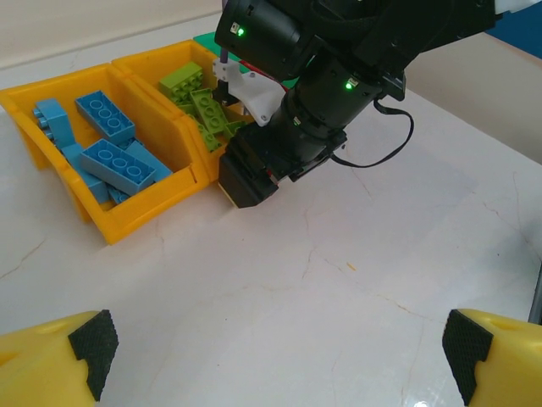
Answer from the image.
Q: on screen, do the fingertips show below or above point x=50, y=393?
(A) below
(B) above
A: (B)
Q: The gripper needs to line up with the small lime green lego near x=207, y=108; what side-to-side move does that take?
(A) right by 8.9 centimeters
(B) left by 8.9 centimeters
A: (B)
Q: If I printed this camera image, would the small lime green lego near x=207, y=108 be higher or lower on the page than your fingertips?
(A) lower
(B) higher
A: (B)
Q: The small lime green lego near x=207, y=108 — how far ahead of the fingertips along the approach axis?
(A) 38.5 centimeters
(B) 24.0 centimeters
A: (A)
